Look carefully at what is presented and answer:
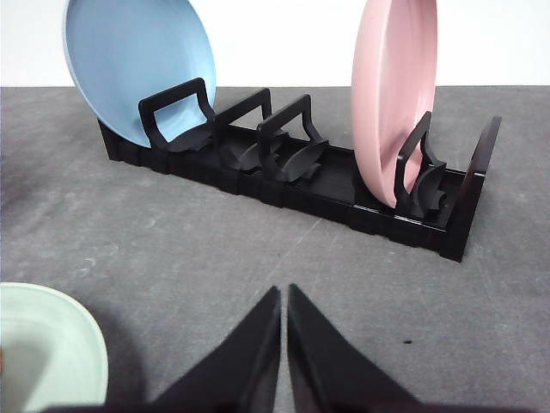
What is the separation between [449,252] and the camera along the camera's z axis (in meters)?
0.311

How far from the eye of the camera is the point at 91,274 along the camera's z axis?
0.999 ft

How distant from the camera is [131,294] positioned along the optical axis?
0.286 metres

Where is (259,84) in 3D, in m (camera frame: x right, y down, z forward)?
(-0.041, -0.218, 0.704)

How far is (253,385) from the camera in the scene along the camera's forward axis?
0.236ft

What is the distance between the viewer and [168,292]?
287mm

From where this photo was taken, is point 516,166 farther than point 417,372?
Yes

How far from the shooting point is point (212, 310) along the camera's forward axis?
0.272 metres

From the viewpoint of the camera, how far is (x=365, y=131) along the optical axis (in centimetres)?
25.9

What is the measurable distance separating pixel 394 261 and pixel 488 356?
0.094 metres

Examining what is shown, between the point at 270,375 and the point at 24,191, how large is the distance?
0.421m

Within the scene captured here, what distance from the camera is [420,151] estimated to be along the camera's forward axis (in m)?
0.390

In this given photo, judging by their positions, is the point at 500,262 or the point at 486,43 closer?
the point at 500,262

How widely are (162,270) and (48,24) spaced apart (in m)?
0.606

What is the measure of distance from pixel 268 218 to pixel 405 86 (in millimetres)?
188

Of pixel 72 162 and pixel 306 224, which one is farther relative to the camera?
pixel 72 162

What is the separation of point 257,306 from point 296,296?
1.4 centimetres

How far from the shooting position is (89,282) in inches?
11.71

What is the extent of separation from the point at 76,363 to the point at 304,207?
8.50 inches

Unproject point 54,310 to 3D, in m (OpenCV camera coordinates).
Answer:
(-0.147, 0.067, 0.252)

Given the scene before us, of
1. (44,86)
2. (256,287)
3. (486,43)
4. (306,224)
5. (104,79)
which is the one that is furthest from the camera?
(44,86)

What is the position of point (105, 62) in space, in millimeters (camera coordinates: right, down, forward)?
(-187, -151, 413)

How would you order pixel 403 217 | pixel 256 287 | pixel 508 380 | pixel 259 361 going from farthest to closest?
pixel 403 217 > pixel 256 287 > pixel 508 380 > pixel 259 361
